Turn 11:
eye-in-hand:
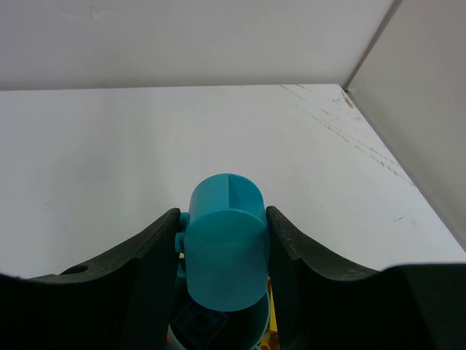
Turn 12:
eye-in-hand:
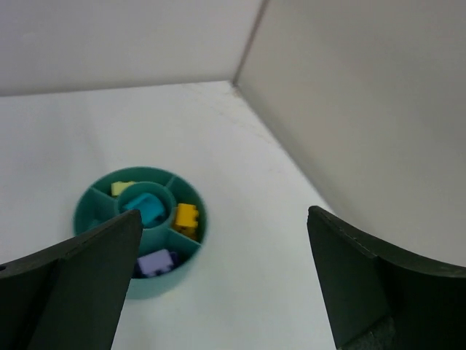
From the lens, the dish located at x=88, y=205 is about 14 in away.
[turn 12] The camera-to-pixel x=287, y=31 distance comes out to 22 in.
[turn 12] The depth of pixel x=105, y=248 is 4 in.
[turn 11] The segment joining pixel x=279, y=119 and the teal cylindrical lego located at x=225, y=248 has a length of 14 in.
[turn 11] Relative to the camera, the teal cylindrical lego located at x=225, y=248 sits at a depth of 5 in.
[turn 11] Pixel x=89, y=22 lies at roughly 15 in from the camera.
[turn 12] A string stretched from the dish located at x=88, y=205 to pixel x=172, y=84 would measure 16 in.
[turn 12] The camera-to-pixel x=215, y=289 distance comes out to 16 in.
